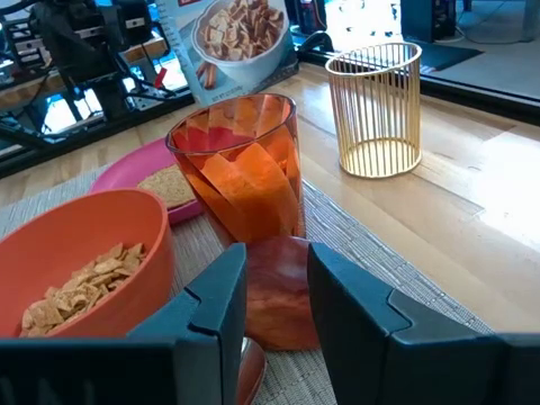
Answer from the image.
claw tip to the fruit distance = 0.090 meters.
